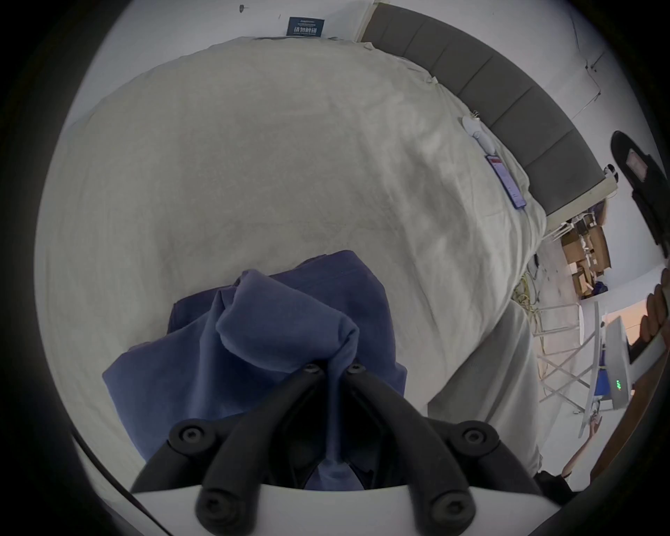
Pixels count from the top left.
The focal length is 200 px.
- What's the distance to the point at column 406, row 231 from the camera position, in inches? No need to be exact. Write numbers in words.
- Nine inches.
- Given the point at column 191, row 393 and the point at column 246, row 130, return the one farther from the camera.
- The point at column 246, row 130.
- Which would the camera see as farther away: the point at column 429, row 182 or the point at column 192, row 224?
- The point at column 429, row 182.
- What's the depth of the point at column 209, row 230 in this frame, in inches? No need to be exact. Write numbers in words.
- Six inches.
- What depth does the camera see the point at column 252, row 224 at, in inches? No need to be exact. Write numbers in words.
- Seven inches.
